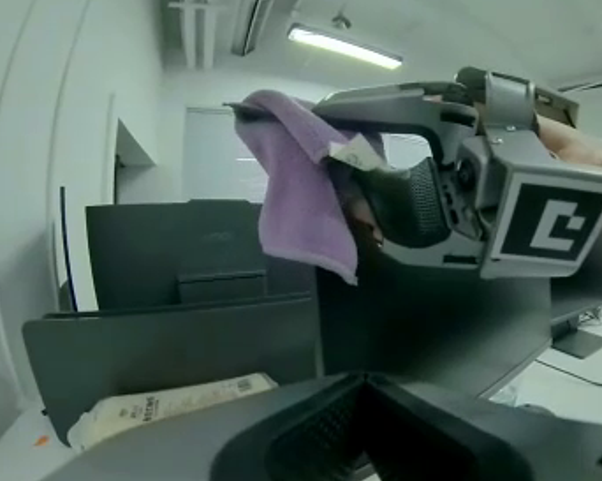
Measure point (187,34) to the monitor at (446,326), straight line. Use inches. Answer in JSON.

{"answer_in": 106.9}

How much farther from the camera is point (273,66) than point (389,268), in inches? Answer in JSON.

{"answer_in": 97.0}

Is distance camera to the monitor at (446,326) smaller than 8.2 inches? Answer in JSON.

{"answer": false}

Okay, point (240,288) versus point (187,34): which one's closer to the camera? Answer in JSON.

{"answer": "point (240,288)"}

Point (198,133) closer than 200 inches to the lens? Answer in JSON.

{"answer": true}

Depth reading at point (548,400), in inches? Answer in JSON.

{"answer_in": 14.6}

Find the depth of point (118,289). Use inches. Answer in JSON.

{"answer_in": 19.8}

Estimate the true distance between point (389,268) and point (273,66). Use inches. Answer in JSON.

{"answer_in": 125.3}

